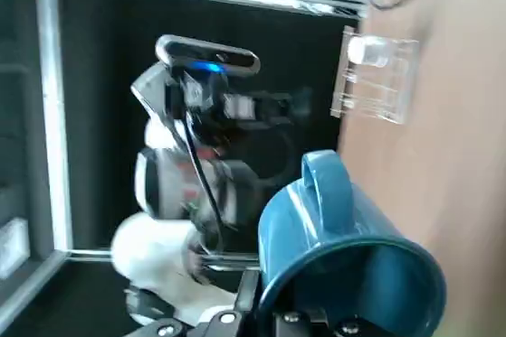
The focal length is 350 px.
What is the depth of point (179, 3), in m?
1.292
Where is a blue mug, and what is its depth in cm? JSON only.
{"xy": [305, 229], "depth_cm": 13.0}
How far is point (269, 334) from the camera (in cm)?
12.1
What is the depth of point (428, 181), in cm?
83.0
